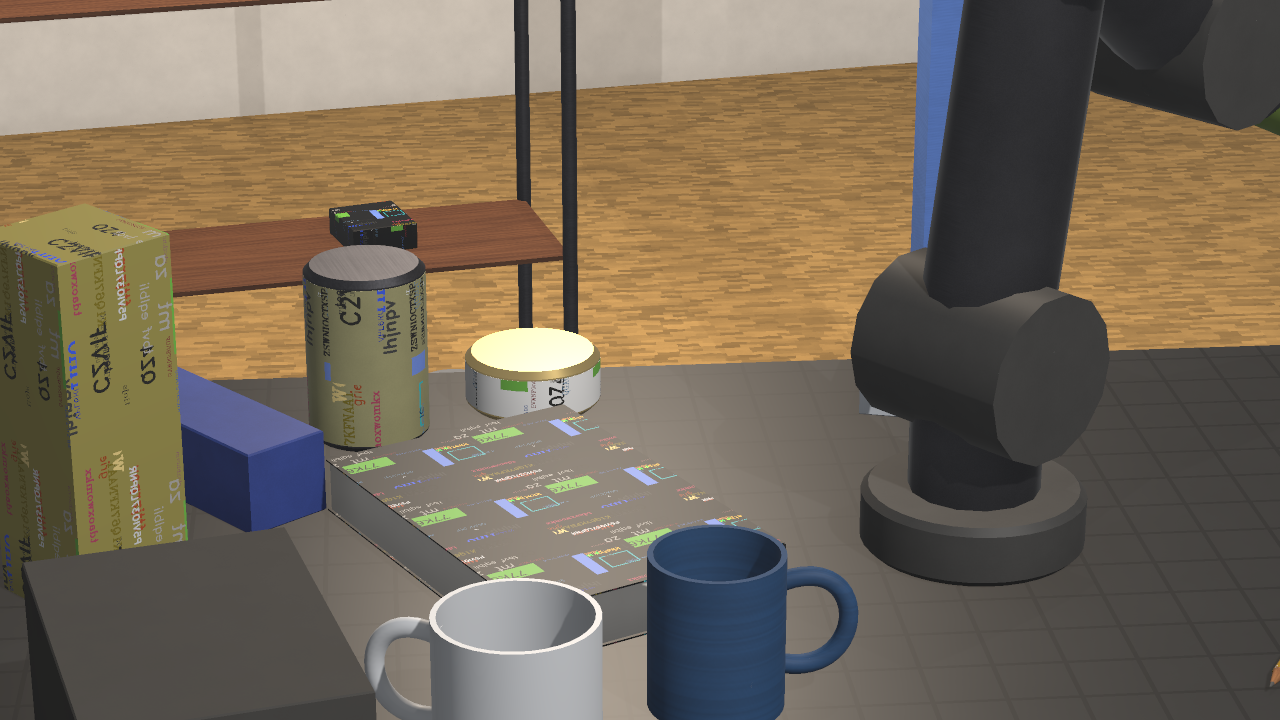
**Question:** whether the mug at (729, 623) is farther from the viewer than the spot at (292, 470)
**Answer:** No.

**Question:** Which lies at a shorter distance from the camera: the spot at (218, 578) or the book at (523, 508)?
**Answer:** The spot at (218, 578) is nearer.

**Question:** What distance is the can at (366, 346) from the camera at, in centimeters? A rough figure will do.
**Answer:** The can at (366, 346) sits about 175 cm away.

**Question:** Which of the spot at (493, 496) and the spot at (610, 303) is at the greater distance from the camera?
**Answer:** The spot at (610, 303) sits farther back.

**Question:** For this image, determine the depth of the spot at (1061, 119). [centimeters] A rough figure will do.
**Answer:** Maybe 155 cm.

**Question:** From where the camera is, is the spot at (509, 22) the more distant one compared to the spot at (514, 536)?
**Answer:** Yes.

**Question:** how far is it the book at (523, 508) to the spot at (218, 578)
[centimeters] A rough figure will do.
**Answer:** Just about 28 cm.

